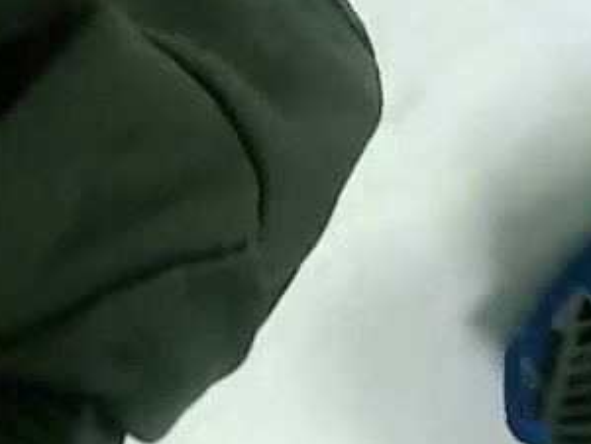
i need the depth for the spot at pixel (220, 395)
10.0 in.
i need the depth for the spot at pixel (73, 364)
4.1 in.
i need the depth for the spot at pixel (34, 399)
4.0 in.
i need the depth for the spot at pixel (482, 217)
9.8 in.
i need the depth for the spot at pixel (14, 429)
3.8 in.
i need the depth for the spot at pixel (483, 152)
9.6 in.
